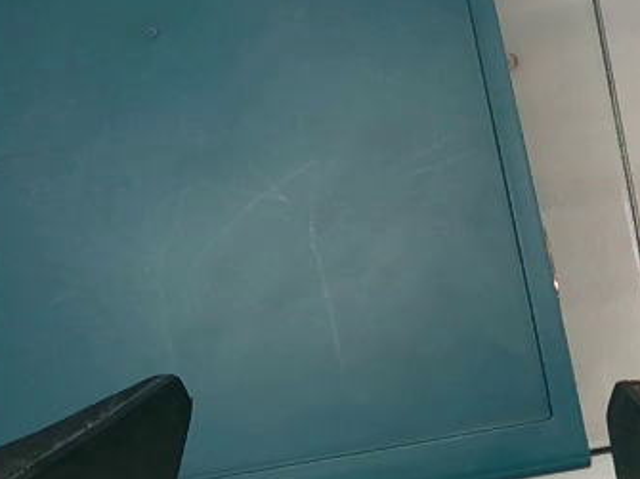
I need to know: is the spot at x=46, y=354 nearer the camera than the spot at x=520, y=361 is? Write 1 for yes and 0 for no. 0
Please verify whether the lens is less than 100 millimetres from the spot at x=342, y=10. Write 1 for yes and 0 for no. 0
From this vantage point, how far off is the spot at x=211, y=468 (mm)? Somewhere near 222 millimetres.
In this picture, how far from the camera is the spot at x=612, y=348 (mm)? It's roughly 415 millimetres from the lens.
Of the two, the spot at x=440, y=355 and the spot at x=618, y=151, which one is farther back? The spot at x=618, y=151 is more distant.
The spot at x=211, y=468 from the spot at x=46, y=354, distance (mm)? Roughly 66 millimetres in a straight line.
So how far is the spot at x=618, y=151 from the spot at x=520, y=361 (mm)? Looks like 285 millimetres.
